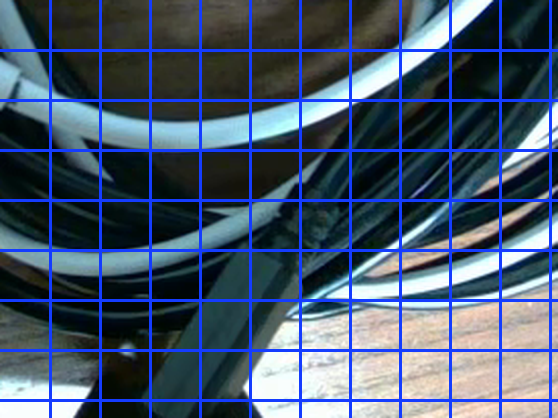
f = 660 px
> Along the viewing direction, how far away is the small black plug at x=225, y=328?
Around 7.7 centimeters.
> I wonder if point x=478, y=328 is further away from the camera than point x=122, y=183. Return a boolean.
True
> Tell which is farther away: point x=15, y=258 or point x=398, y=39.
Point x=398, y=39.
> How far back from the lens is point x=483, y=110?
Around 9.0 centimeters.
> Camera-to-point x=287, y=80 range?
Around 9.4 centimeters.
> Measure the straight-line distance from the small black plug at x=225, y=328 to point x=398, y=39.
Around 5.0 centimeters.
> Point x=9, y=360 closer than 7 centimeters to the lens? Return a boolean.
False
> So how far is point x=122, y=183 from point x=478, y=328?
Around 7.8 centimeters.
